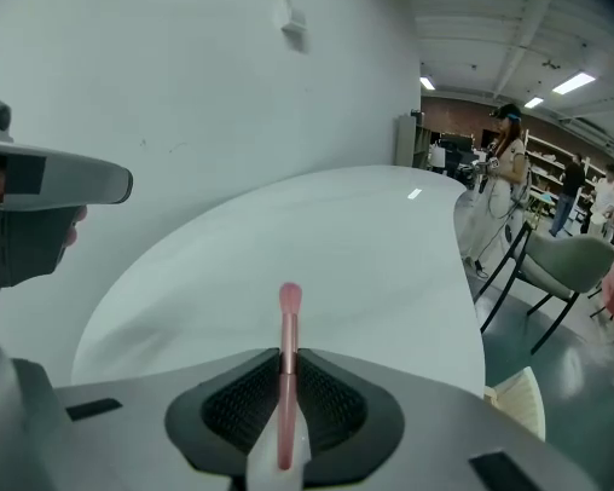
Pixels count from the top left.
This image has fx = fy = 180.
Operator: From this vantage point, how far off is the point at <346, 178>? Round it. Tell me briefly.
Robot: Somewhere near 63 cm.
Operator: Tell me the distance between the point at <167, 151> and the slim pink stick seen at <290, 304>. Round it. Answer in a sentence.
Robot: I'd say 48 cm.
Operator: What's the distance from my viewpoint to the point at <150, 111>? Round it. Tell me briefly.
Robot: Around 28 cm.
Operator: Which of these is closer to the viewer: the point at <340, 173> or the slim pink stick seen at <290, 304>? Answer in a sentence.
Robot: Pretty sure it's the slim pink stick seen at <290, 304>.
Operator: From the point at <346, 178>, how far is the point at <256, 168>? Round it. Tell me briefly.
Robot: Roughly 31 cm.
Operator: In this image, is the point at <167, 151> over 22 cm away from the camera? Reply YES or NO.
Robot: YES
Operator: Which is farther out, the point at <290, 363> or the point at <294, 171>? Tell me briefly.
Robot: the point at <294, 171>
Operator: So is the point at <256, 168> further from the camera than 24 cm, would you say? Reply YES or NO.
Robot: YES
